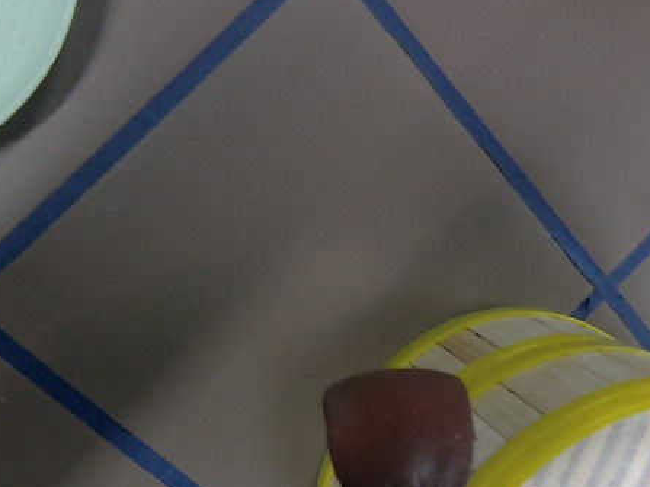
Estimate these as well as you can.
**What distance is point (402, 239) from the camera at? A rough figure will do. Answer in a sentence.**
Its depth is about 351mm.

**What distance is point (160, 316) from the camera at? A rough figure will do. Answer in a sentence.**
Its depth is about 326mm.

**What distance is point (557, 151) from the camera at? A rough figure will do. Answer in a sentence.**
Its depth is about 366mm.

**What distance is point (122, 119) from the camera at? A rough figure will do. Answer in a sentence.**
Its depth is about 309mm.

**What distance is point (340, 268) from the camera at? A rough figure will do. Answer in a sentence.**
Its depth is about 345mm.

